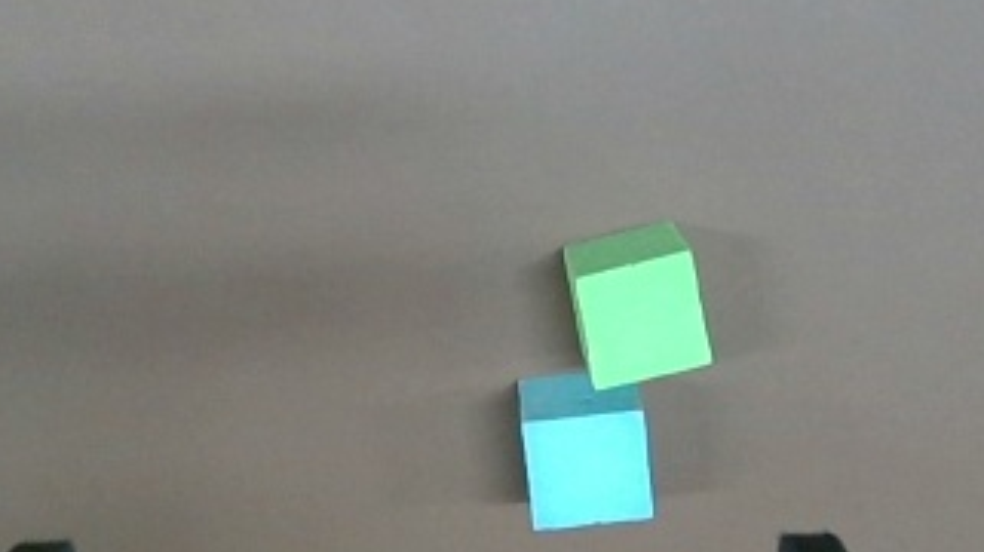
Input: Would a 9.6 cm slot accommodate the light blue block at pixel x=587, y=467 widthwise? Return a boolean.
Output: True
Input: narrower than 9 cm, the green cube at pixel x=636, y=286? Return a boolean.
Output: True
